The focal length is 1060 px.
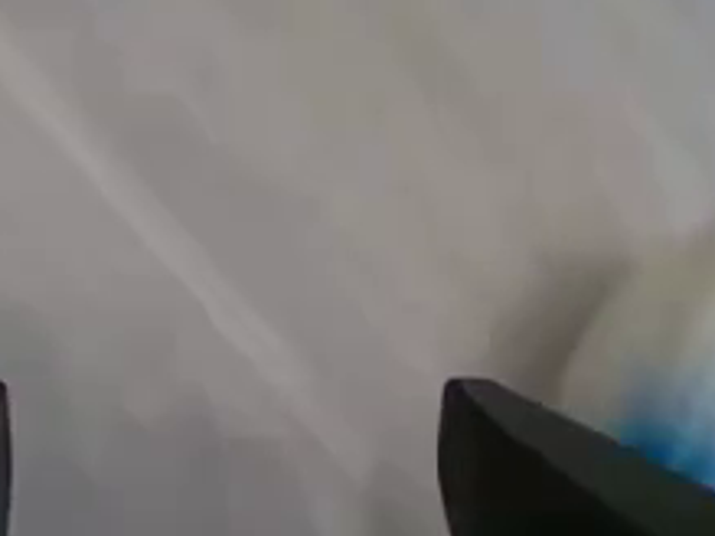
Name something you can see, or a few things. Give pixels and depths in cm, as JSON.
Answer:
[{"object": "white bud", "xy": [687, 374], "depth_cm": 19.3}]

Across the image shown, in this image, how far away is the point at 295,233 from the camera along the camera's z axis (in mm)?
183

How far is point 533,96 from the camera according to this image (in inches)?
7.98

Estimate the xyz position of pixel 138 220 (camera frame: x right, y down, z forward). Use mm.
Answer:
(-36, -8, 173)

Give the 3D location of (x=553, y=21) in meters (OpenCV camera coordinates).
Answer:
(0.035, -0.046, 0.206)

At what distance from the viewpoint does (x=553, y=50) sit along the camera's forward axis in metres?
0.205

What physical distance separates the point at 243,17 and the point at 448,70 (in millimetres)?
39

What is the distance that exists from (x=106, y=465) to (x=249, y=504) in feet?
0.081

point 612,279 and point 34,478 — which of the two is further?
point 612,279

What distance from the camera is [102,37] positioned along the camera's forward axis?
6.87 inches

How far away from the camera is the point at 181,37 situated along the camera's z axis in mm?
180

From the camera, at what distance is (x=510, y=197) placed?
0.198 m

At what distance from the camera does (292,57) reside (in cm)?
18.7

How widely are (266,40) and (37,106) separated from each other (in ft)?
0.138

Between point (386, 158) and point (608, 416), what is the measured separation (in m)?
0.057

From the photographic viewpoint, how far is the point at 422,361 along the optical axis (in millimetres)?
189

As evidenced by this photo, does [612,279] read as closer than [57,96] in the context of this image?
No
